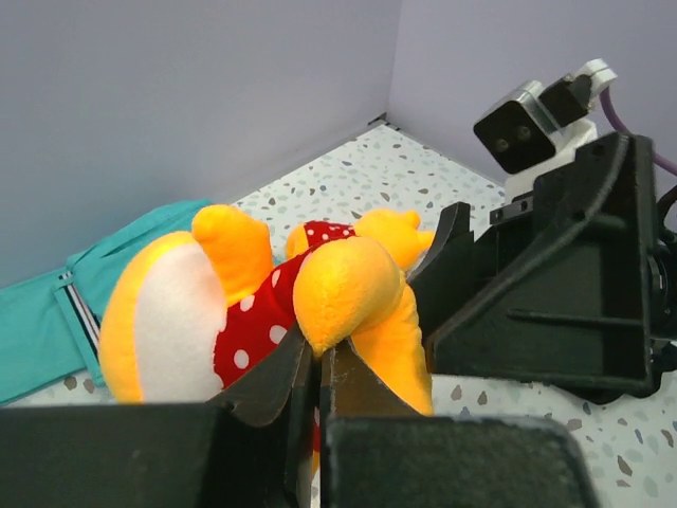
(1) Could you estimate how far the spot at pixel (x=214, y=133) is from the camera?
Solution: Roughly 24.9 in.
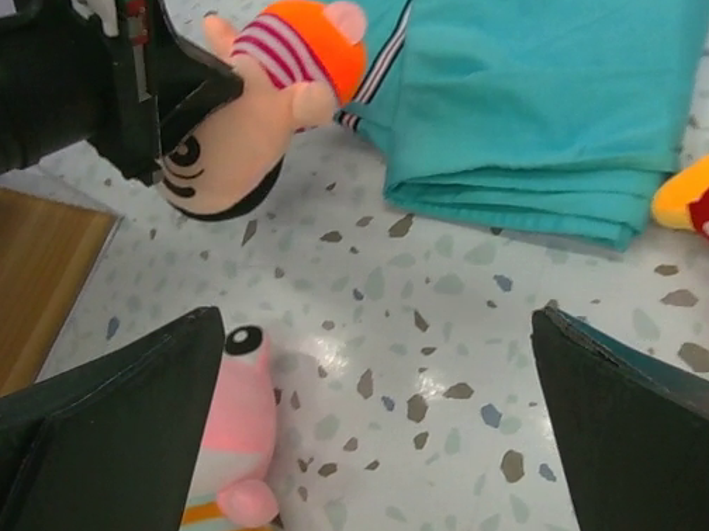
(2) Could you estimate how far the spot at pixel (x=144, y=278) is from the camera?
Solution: Roughly 19.8 in.
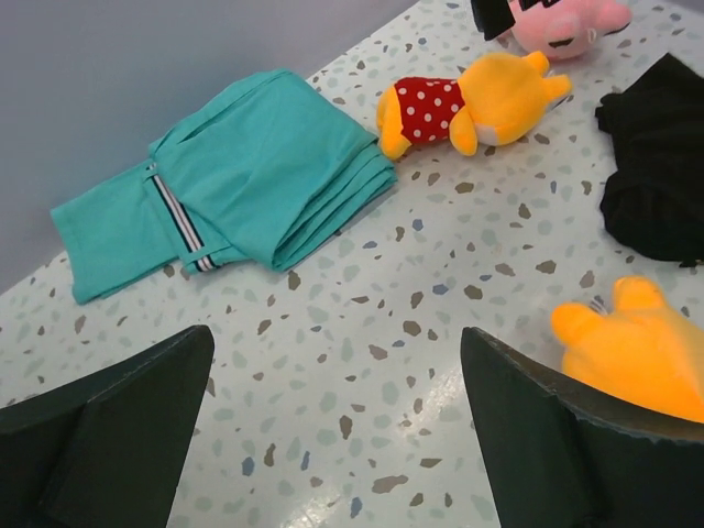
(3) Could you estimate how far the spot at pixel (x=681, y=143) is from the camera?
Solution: Roughly 16.9 in.
